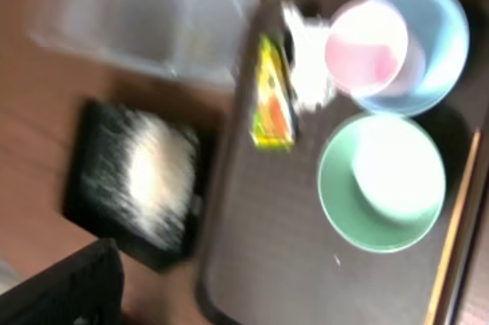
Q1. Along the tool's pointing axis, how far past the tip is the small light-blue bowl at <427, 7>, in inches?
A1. 12.8 inches

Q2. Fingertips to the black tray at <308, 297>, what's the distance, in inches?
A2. 15.8 inches

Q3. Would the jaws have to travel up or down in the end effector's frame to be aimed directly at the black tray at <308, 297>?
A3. Down

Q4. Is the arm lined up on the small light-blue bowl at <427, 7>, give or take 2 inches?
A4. No

